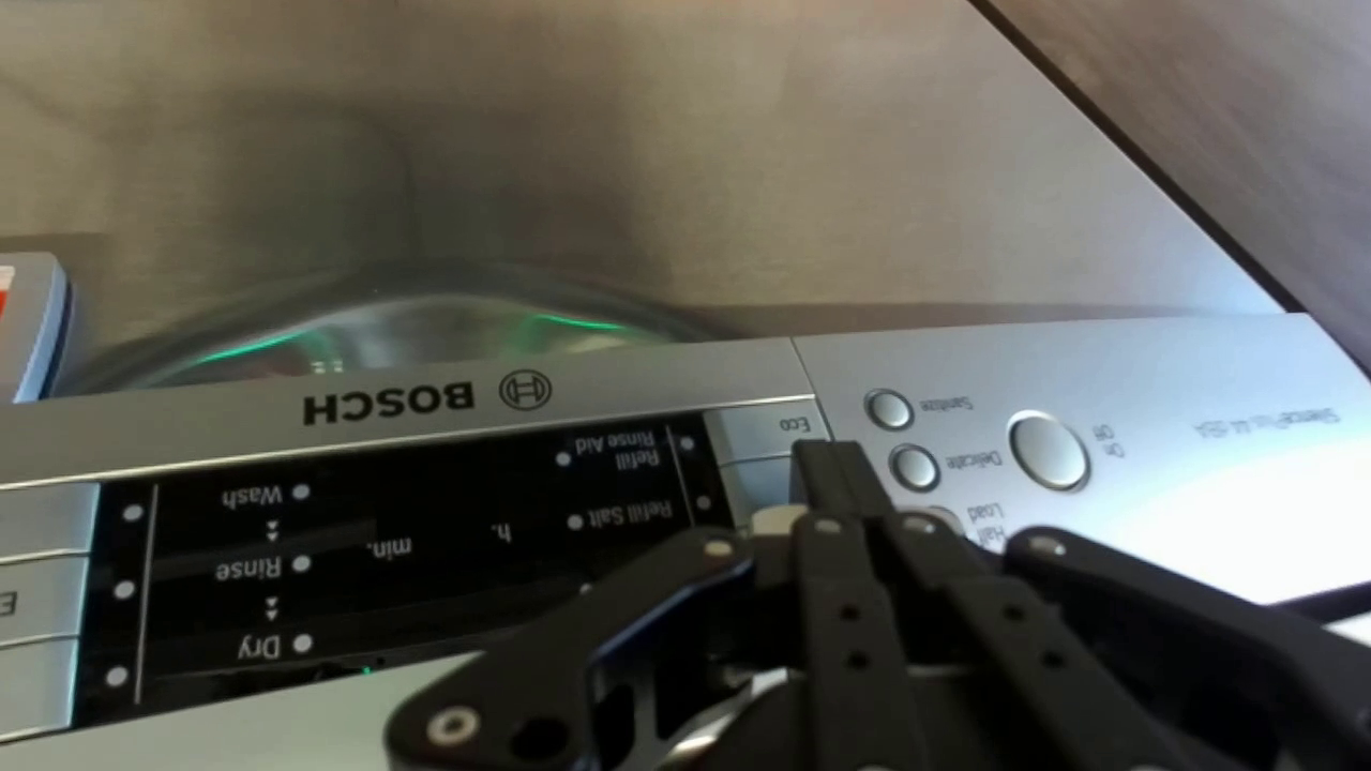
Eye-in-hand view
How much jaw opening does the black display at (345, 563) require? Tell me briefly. Somewhere near 44 millimetres.
